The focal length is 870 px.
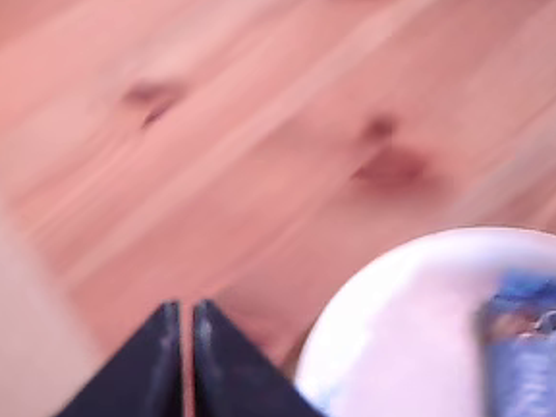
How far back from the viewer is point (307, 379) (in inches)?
14.42

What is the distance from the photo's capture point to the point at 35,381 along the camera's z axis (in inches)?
15.10

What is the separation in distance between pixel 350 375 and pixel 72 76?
0.714 ft

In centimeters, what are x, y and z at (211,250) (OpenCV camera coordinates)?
(-3.2, 2.0, 42.8)

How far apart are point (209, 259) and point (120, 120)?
0.307 ft

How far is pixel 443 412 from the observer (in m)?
0.396

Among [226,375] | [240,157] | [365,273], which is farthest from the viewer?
[240,157]

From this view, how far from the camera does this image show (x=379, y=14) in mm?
520

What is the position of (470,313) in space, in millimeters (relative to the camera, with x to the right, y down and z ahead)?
(85, 47, 416)

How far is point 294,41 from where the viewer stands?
50.1 cm

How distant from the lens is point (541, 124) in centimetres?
49.3

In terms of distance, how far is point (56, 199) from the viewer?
0.430m

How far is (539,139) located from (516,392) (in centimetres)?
15.6

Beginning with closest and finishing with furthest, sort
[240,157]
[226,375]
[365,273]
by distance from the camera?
1. [226,375]
2. [365,273]
3. [240,157]

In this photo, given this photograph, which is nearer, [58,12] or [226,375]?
[226,375]

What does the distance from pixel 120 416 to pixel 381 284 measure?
1.007 feet

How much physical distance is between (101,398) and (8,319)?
0.315m

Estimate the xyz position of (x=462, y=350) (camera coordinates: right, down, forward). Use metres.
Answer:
(0.080, 0.062, 0.410)

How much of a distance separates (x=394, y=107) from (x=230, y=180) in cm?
10.4

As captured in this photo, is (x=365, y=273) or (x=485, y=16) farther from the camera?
(x=485, y=16)

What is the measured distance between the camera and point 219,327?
122mm

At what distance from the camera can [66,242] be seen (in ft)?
1.375

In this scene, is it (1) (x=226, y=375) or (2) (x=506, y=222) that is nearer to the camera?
(1) (x=226, y=375)
